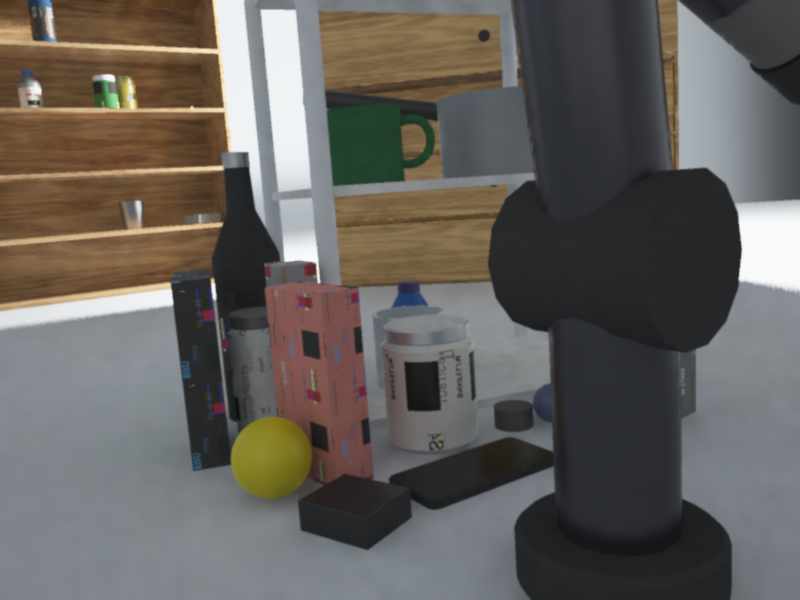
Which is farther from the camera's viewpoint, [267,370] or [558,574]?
[267,370]

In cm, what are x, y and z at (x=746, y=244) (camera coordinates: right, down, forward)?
(110.3, -17.7, 224.5)

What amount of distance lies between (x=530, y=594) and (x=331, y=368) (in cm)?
24.0

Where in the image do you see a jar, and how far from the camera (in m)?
(429, 383), 0.645 m

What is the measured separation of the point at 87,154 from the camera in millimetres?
2166

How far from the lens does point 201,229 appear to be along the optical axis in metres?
2.375

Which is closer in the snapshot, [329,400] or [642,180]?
[642,180]

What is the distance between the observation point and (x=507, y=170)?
793 millimetres

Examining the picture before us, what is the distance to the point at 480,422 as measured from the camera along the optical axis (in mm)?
741

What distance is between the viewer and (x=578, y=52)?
0.348m

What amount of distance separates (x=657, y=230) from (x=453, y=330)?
0.323 meters

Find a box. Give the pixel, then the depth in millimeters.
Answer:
[355,510], 500 millimeters

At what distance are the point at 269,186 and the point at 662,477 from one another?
677 millimetres

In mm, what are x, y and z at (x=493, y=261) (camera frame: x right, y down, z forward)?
(55, -23, 415)

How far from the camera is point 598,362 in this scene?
1.257ft

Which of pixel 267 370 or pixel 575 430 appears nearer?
pixel 575 430

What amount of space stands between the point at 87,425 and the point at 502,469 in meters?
0.511

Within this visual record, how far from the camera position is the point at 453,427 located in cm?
65.6

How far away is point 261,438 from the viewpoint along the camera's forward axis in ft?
1.853
